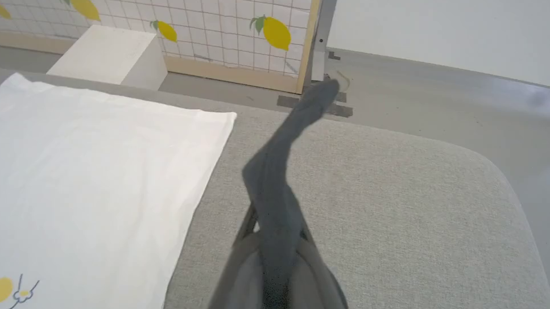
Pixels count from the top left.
Compute the norm of the vector from point x=184, y=87 to point x=342, y=274. I need it in cm. No need to be exact. 87 centimetres
What's the depth to point x=342, y=274 (cm)? No need to be exact. 27 centimetres
Tell me whether point x=242, y=90 is closer to the camera than point x=153, y=223. Yes or no? no
Depth of point x=214, y=174 from the viewer (cm)? No need to be exact. 33 centimetres
